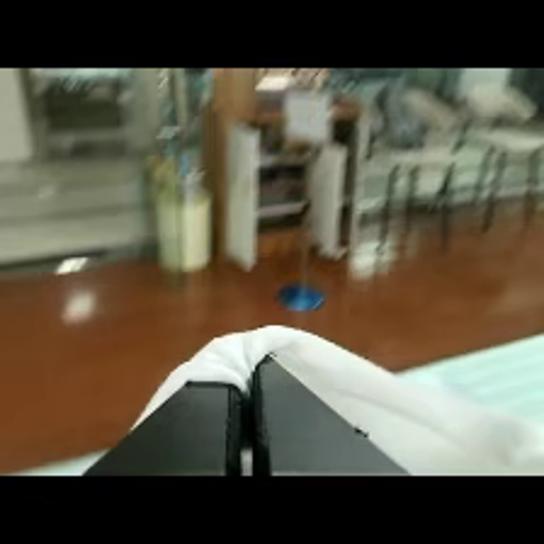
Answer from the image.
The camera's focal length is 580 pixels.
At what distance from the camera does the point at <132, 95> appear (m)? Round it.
2.62 m from the camera.

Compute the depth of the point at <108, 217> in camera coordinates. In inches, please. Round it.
It's roughly 111 in from the lens.

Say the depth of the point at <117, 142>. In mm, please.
Around 2683 mm.

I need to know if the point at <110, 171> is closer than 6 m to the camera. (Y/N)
Y

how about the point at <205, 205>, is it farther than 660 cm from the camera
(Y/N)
N

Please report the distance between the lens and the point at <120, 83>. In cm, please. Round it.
Its depth is about 257 cm.

